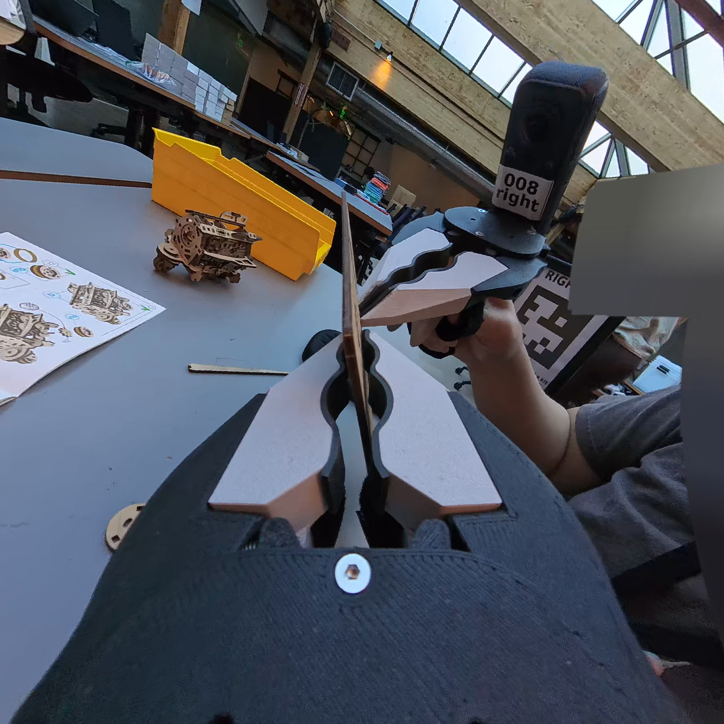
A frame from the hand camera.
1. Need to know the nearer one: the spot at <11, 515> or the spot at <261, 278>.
The spot at <11, 515> is in front.
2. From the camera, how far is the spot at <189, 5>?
The spot at <189, 5> sits about 318.6 cm away.
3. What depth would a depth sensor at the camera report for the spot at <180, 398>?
About 23.7 cm from the camera.
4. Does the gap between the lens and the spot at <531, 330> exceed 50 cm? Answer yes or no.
yes
